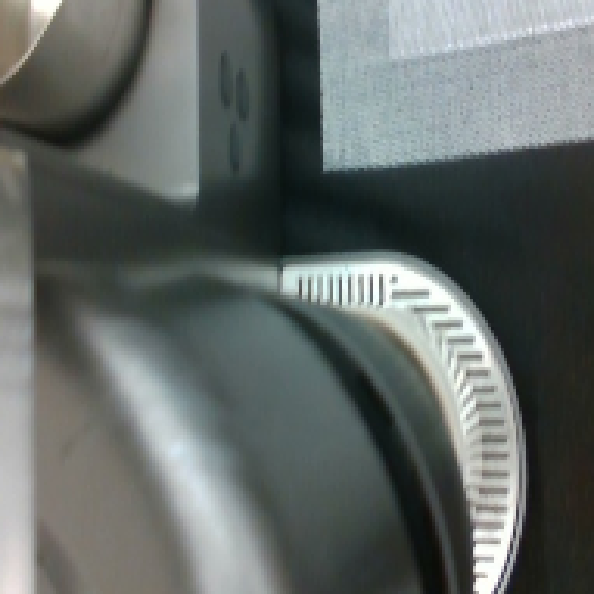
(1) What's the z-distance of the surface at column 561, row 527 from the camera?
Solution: 40.0 cm
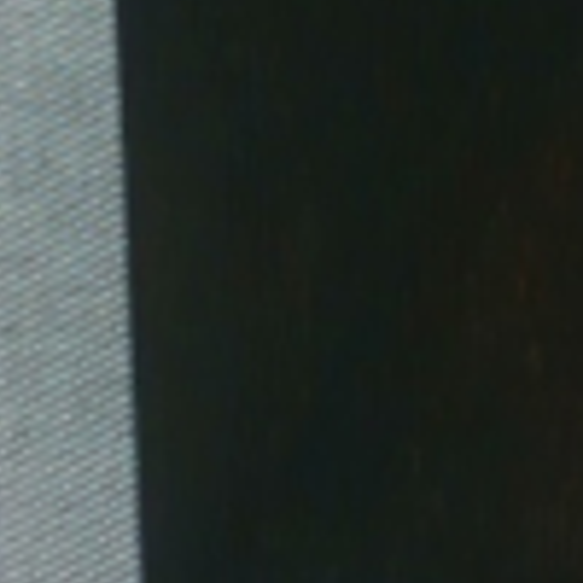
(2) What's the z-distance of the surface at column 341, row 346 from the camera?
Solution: 39.7 cm
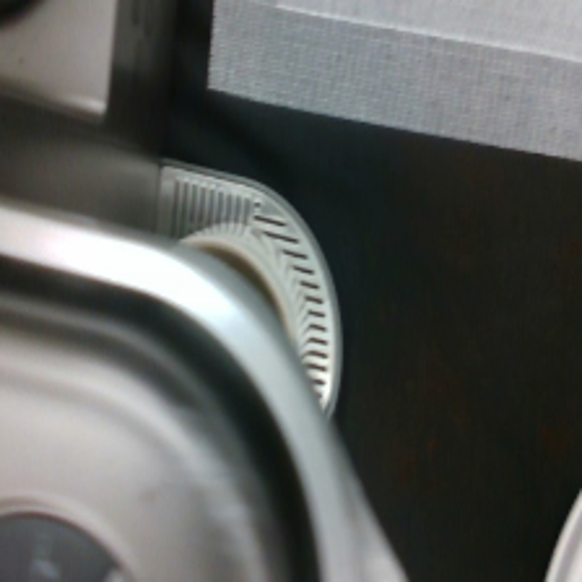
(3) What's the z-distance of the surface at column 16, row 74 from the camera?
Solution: 29.3 cm
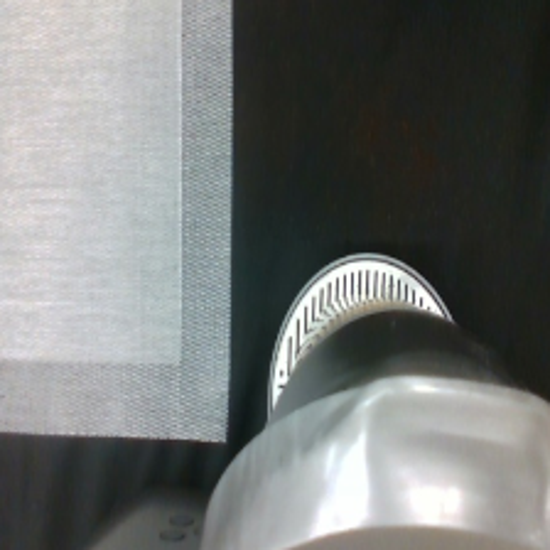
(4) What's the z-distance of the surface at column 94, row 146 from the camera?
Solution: 49.8 cm
